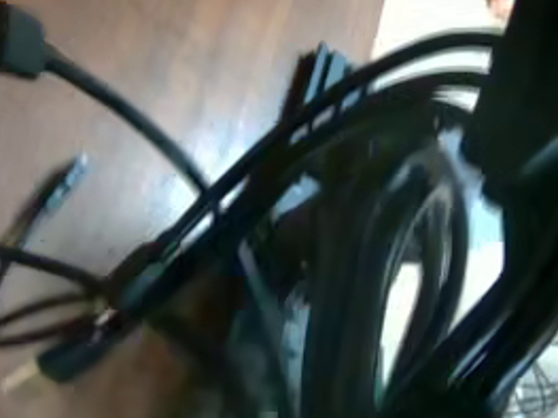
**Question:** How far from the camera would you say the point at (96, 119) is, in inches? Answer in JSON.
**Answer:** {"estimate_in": 18.2}

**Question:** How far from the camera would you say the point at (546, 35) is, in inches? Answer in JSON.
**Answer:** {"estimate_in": 4.6}

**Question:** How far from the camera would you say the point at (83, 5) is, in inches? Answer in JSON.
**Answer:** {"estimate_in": 19.2}

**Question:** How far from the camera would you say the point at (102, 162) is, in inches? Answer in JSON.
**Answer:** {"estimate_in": 17.9}

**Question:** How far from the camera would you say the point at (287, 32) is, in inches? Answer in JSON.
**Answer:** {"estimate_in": 23.2}

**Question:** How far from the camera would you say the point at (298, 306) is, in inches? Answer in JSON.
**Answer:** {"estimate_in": 17.9}

